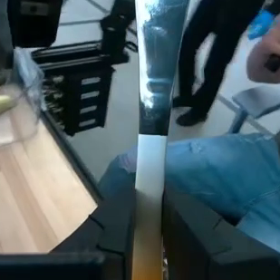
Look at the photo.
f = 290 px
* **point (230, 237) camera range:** 66mm
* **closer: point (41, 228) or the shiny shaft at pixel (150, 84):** the shiny shaft at pixel (150, 84)
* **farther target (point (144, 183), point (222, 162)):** point (222, 162)
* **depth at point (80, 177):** 443mm
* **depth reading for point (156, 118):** 97mm
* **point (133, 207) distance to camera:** 84mm
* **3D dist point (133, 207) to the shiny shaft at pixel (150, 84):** 38mm
